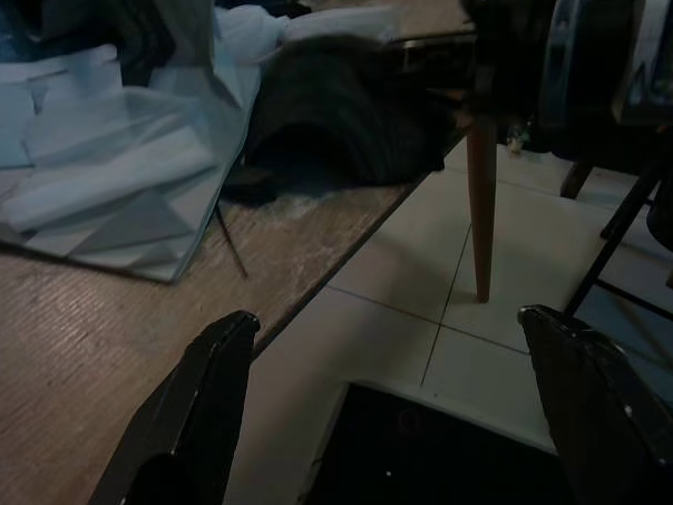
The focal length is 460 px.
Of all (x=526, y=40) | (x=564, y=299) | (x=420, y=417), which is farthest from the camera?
(x=564, y=299)

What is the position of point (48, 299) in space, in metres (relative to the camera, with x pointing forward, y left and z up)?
(0.193, 0.121, -0.020)

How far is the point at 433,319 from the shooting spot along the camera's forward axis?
37.77 inches

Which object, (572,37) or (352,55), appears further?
(352,55)

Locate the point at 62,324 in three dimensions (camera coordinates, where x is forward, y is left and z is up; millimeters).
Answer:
(185, 110, -29)

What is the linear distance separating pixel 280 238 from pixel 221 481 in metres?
0.144

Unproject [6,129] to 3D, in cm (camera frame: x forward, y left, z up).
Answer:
(24.7, 17.7, 6.6)

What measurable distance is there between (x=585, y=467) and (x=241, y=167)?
8.10 inches

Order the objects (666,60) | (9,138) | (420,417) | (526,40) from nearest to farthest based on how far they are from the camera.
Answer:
(666,60), (526,40), (9,138), (420,417)

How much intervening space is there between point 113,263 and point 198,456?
155 mm

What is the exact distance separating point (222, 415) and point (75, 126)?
0.223 m

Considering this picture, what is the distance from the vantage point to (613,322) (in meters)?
0.950

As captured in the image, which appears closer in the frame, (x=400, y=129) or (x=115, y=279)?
(x=115, y=279)

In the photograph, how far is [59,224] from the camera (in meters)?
0.216

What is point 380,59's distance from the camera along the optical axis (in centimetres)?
24.6

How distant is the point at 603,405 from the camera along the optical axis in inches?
2.93

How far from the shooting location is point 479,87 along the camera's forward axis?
0.221m

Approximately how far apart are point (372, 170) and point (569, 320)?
16.1 cm

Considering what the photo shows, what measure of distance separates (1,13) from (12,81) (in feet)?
0.262

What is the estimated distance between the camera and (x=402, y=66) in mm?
239

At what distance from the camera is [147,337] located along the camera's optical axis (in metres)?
0.182

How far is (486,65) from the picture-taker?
0.699ft

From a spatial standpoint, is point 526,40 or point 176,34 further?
point 176,34
